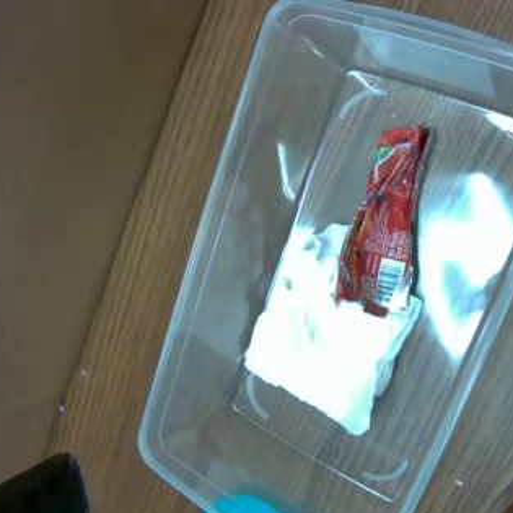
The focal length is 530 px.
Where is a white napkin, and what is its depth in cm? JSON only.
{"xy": [324, 347], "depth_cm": 38.9}
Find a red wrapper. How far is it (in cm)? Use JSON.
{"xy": [375, 279], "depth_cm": 35.6}
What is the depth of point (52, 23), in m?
0.337
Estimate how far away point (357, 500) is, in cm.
41.6
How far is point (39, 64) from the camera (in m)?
0.343
